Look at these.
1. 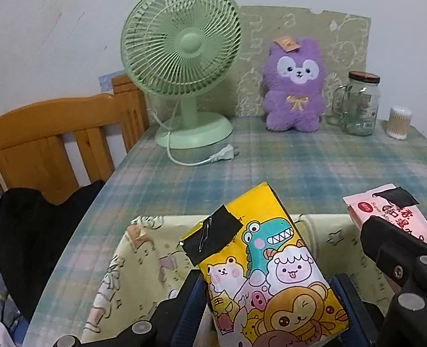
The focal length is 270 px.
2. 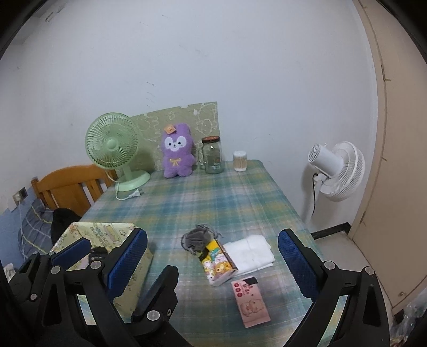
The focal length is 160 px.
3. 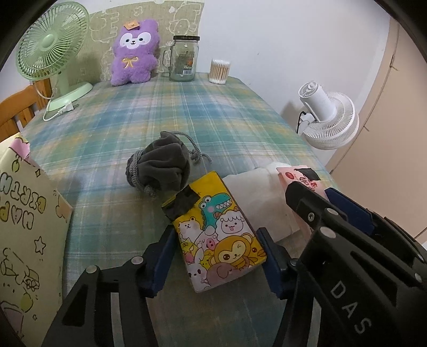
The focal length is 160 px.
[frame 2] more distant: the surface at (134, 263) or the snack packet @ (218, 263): the snack packet @ (218, 263)
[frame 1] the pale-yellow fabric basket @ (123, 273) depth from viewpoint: 17 centimetres
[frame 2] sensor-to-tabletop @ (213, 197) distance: 50 centimetres
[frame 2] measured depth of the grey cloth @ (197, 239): 30 centimetres
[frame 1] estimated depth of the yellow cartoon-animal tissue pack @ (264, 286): 9 centimetres
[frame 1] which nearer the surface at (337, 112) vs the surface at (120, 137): the surface at (337, 112)
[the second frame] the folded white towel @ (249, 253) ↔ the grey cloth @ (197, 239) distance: 10 centimetres
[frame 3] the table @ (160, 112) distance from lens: 25 centimetres
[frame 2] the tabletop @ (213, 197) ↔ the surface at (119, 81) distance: 67 centimetres
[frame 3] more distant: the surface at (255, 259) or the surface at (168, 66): the surface at (168, 66)
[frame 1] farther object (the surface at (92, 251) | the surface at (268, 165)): the surface at (268, 165)
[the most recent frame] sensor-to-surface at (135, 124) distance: 22 centimetres
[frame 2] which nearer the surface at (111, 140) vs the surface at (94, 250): the surface at (94, 250)
